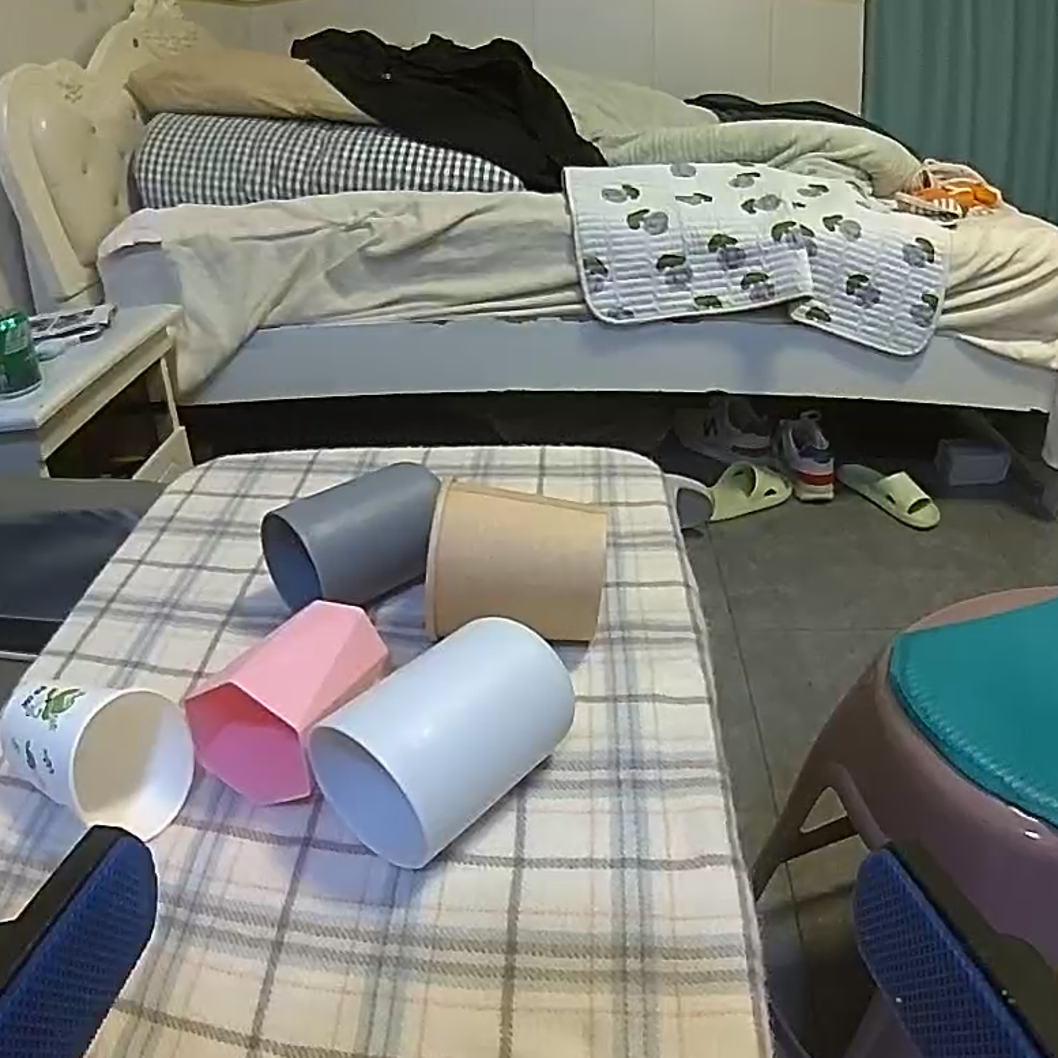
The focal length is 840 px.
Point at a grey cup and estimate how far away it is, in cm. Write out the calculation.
Location: (346, 543)
Edges: (338, 485), (381, 595)
Span in pixels = √((381 - 338)² + (595 - 485)²) = 118 px
Actual span ≈ 6.8 cm
Distance = focal length × actual span / span in pixels = 840 × 6.8 / 118 = 48.4 cm
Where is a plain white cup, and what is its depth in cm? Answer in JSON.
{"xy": [414, 759], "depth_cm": 30.8}
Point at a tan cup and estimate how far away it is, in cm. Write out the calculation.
Location: (512, 556)
Edges: (428, 558), (604, 567)
Span in pixels = √((604 - 428)² + (567 - 558)²) = 176 px
Actual span ≈ 8.7 cm
Distance = focal length × actual span / span in pixels = 840 × 8.7 / 176 = 41.5 cm
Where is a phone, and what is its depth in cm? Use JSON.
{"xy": [6, 635], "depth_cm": 79.6}
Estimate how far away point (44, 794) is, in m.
0.368
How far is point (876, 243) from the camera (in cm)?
126.1
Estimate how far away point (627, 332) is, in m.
1.383
